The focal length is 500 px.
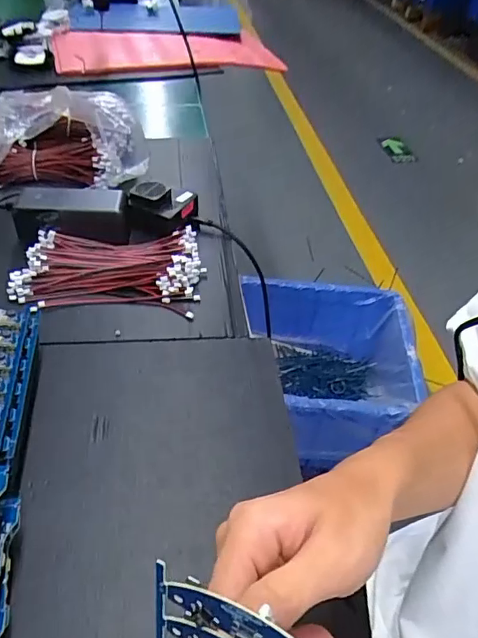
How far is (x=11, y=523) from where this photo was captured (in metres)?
0.305

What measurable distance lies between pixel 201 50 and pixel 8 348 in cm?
105.5

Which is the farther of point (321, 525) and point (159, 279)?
point (159, 279)

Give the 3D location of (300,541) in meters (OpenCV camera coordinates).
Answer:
(0.028, 0.100, 0.219)

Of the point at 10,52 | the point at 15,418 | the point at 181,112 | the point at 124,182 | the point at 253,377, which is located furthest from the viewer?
the point at 10,52

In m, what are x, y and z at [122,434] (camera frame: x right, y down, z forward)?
(-0.099, 0.098, 0.413)

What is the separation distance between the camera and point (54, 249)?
0.548 m

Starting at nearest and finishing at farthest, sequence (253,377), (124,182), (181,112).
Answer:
(253,377) < (124,182) < (181,112)

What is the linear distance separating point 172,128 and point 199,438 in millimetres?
739

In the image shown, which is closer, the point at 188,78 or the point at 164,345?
the point at 164,345

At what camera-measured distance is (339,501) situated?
235mm

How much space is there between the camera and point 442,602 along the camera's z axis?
0.378 meters

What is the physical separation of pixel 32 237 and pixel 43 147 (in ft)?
0.552

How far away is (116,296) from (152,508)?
253mm

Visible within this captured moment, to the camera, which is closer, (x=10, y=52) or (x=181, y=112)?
(x=181, y=112)

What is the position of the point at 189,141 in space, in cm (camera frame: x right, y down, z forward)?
(-8.6, -29.7, 86.3)

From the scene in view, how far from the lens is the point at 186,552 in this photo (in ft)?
1.130

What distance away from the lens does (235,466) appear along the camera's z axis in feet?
1.311

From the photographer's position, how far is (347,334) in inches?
54.33

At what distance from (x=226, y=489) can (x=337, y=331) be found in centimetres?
104.7

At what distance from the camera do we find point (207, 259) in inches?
23.13

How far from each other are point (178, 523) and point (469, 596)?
0.220 meters

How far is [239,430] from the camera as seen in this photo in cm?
42.7
